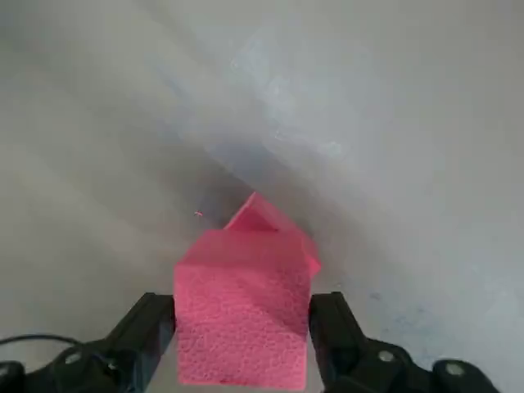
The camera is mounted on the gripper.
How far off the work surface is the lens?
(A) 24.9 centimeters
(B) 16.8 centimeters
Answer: (A)
